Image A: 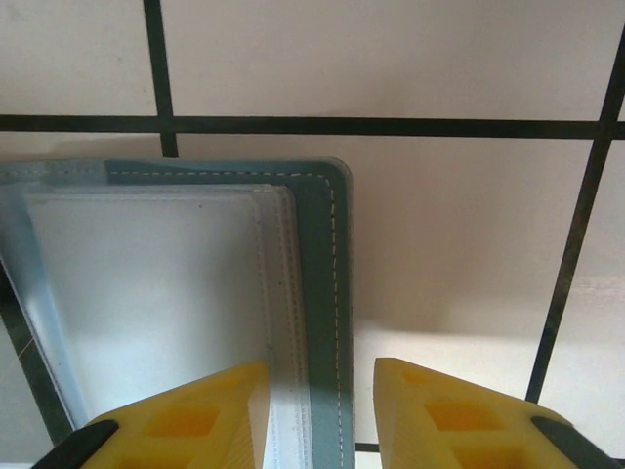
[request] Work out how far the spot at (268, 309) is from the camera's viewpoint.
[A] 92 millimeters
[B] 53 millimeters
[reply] [A] 92 millimeters
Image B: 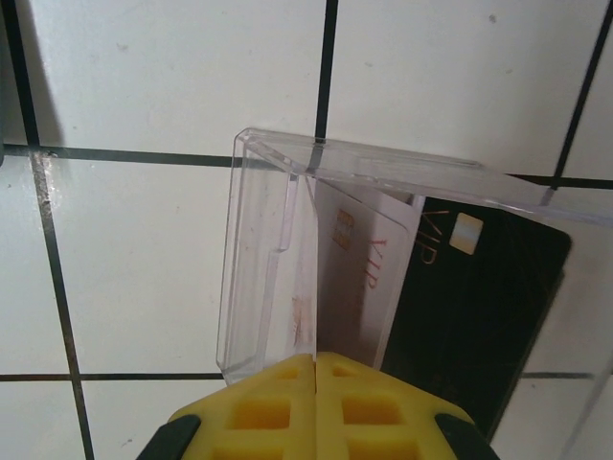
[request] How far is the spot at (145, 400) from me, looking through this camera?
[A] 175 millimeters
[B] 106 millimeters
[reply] [A] 175 millimeters
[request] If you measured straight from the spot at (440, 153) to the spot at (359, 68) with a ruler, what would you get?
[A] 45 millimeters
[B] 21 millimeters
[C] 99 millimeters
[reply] [A] 45 millimeters
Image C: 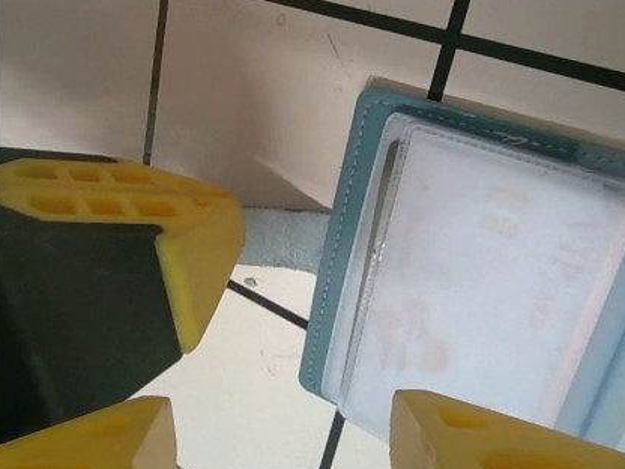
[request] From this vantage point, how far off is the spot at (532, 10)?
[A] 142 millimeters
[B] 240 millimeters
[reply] [A] 142 millimeters
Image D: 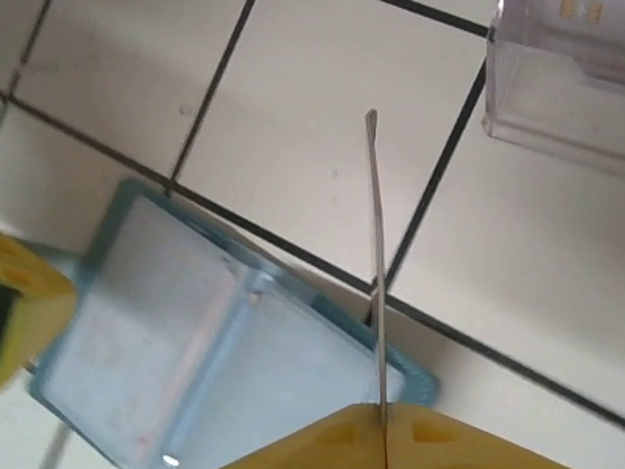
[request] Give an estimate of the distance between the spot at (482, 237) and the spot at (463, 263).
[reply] 11 millimeters
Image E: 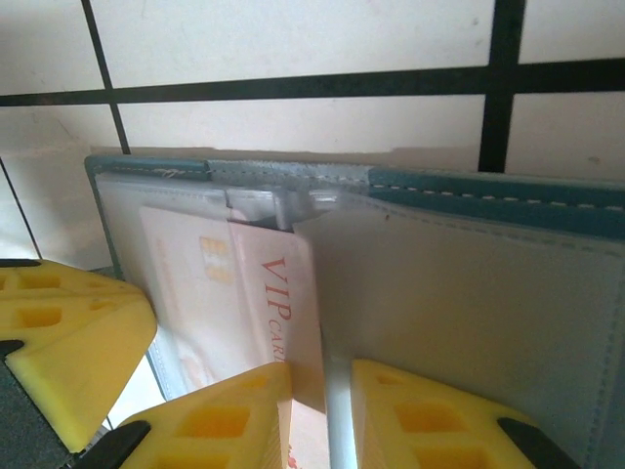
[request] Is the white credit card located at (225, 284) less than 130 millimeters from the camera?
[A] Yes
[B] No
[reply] [A] Yes
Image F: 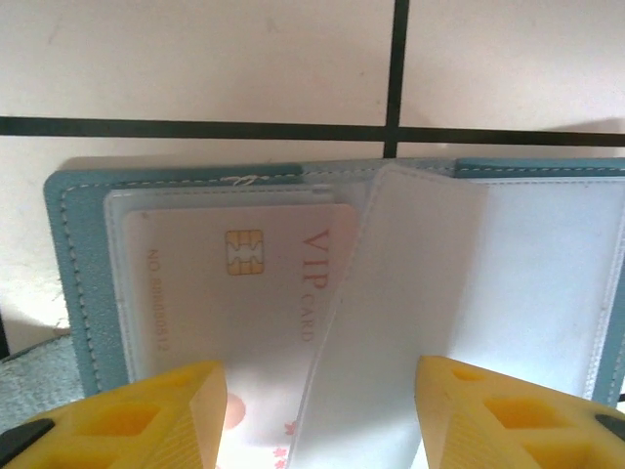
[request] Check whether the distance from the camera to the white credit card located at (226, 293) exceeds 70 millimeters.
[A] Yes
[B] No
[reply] [A] Yes
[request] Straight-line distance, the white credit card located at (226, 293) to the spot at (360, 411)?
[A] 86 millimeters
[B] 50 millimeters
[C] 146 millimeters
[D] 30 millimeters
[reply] [B] 50 millimeters
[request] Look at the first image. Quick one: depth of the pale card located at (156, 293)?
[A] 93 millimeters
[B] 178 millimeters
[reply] [A] 93 millimeters
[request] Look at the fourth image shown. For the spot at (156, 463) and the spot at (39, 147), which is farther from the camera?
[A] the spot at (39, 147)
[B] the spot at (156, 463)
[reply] [A] the spot at (39, 147)
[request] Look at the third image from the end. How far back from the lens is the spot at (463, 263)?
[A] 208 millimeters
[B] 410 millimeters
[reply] [A] 208 millimeters
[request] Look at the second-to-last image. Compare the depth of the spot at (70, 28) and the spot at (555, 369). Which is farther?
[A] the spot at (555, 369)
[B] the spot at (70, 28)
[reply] [B] the spot at (70, 28)
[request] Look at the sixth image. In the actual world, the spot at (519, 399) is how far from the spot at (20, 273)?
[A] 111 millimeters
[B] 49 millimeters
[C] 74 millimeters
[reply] [A] 111 millimeters
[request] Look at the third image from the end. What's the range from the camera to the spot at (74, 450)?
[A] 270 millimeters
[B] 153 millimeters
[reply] [A] 270 millimeters
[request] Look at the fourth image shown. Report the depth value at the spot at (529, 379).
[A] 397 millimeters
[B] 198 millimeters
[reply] [B] 198 millimeters
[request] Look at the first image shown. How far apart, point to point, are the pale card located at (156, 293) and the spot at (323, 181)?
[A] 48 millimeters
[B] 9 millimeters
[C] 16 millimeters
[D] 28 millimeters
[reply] [A] 48 millimeters
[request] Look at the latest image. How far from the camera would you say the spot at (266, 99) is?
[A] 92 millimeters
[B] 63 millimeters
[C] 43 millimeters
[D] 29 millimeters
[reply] [A] 92 millimeters
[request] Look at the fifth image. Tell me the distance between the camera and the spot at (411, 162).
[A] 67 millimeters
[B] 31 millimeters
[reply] [A] 67 millimeters
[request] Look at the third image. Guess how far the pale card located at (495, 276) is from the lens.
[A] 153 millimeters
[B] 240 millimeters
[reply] [A] 153 millimeters
